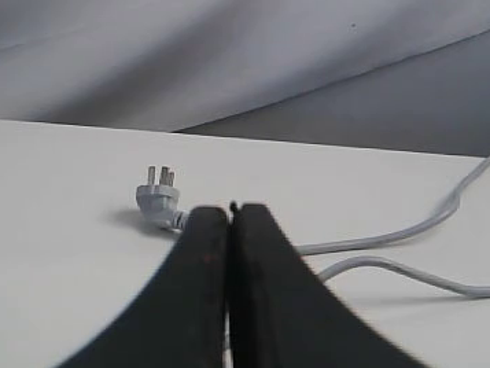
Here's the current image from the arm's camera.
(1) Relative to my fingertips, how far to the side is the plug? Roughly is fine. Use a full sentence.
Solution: In the left-right direction, the plug is displaced from the claw by 5 centimeters left.
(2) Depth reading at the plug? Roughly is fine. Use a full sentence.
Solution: From the viewpoint of this photo, the plug is 53 centimeters away.
